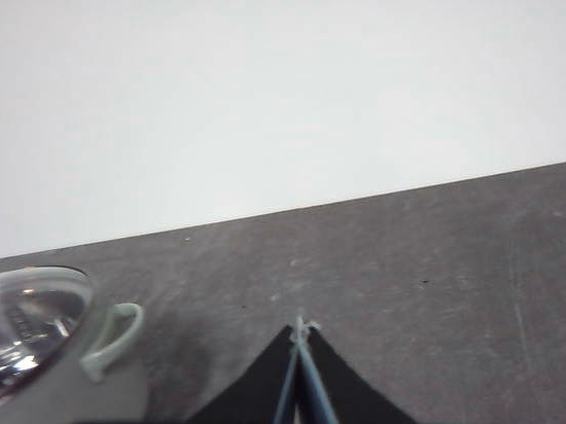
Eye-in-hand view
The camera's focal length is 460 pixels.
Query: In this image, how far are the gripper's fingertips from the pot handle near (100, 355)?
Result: Distance is 10.6 in.
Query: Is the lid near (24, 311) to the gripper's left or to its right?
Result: The lid near (24, 311)? left.
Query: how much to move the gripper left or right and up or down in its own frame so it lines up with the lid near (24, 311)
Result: Aligning the claw with the lid near (24, 311) in the gripper's own frame takes 10.5 in to the left and 5.8 in down.
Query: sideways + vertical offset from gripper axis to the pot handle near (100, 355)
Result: It's 6.0 in to the left and 5.1 in down.
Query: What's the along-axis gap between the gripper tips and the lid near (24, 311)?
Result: Something like 11.0 in.
